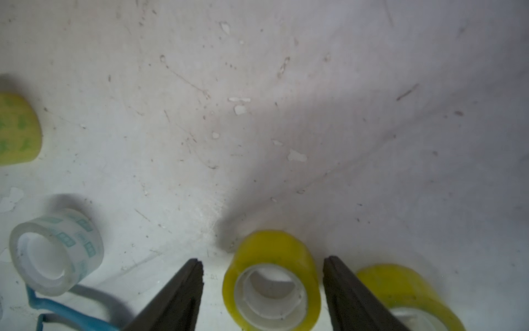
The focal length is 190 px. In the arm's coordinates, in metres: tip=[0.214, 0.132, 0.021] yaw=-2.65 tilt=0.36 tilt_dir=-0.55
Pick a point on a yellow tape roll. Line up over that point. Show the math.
Yellow tape roll: at (271, 283)
Where the gripper would land: (262, 267)
Error right in the picture ~ 0.003 m
Error up in the picture ~ -0.015 m
Picture right, in the arm's axes = (cos(yaw), sin(yaw)) = (cos(-2.65), sin(-2.65)) = (-0.882, -0.472)
Picture up, in the arm's axes = (-sin(yaw), cos(yaw)) = (0.472, -0.882)
Move = error right * picture right + error up * picture up = 0.003 * (-0.882, -0.472) + (-0.015) * (0.472, -0.882) = (-0.010, 0.012) m
New position = tip + move = (0.214, 0.132) + (-0.010, 0.012) = (0.204, 0.144) m
Distance to move = sqrt((-0.010)**2 + 0.012**2) = 0.016 m
Lined up to begin with (within 0.02 m)? 0.016 < 0.02, so yes
